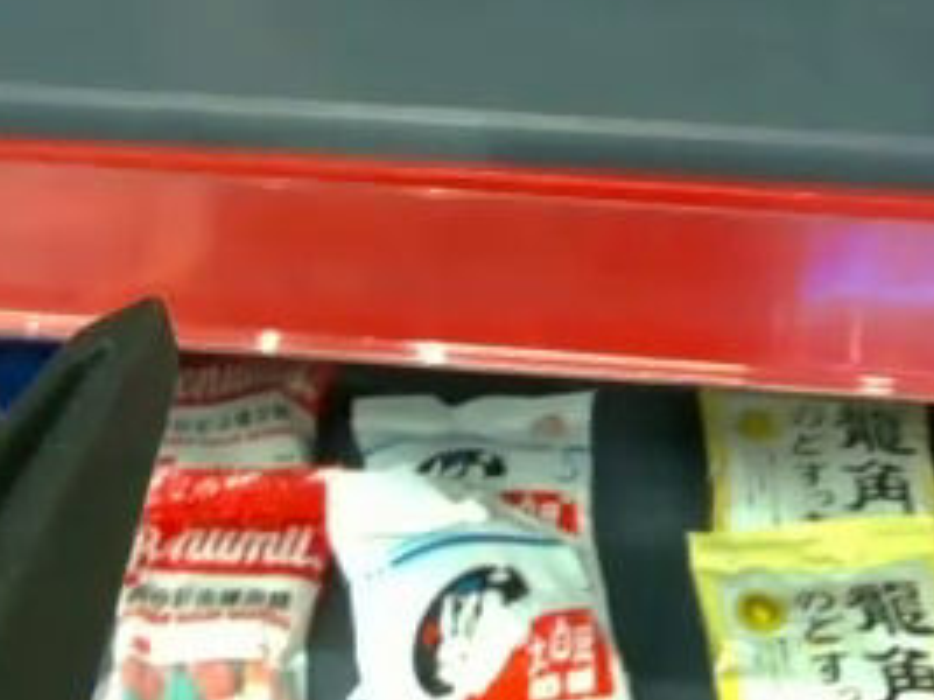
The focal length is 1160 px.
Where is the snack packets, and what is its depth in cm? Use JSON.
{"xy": [470, 677], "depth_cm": 54.5}
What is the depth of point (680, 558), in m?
0.626
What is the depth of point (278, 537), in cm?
60.2
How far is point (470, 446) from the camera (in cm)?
64.5
